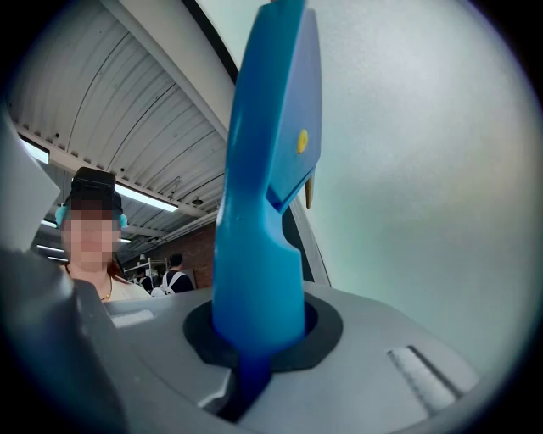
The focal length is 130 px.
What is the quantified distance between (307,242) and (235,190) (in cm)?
46.0

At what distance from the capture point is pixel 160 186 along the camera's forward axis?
73.00 inches

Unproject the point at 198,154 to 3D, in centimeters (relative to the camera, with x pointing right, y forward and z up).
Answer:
(-101.3, 164.0, 83.4)

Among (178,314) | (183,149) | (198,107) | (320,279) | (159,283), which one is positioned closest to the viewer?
(178,314)

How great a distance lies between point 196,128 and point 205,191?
4.614 ft

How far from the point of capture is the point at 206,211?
3.25 m

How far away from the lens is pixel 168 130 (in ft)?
3.70

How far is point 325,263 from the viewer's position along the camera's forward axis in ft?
1.43

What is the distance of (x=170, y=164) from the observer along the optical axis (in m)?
1.56

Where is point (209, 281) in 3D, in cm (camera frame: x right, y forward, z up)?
(-140.6, 269.3, -166.7)

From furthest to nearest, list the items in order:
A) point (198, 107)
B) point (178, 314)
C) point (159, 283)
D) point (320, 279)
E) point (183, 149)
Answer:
point (159, 283)
point (183, 149)
point (198, 107)
point (320, 279)
point (178, 314)

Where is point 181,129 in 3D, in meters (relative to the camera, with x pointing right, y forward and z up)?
(-1.046, 1.196, 0.990)

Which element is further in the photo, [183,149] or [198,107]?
[183,149]

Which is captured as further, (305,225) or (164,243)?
(164,243)

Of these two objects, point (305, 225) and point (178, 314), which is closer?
point (178, 314)

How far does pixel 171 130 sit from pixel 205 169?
0.83 m

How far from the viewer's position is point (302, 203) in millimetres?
515

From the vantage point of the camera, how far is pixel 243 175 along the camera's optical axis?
61mm

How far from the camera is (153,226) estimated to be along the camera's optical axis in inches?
116.53

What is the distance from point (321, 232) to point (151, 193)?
2708 millimetres

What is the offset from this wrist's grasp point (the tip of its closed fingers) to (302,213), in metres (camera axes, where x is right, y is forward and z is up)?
(0.142, 0.401, 0.049)

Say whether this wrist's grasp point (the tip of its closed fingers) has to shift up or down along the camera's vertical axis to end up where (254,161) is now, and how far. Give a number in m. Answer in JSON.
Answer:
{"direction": "up", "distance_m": 0.078}

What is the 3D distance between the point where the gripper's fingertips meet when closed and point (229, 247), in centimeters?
6.2

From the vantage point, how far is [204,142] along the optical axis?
4.943ft

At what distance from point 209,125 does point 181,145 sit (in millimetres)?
466

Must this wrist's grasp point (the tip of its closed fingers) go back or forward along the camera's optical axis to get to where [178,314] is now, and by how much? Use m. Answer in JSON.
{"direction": "back", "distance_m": 0.060}
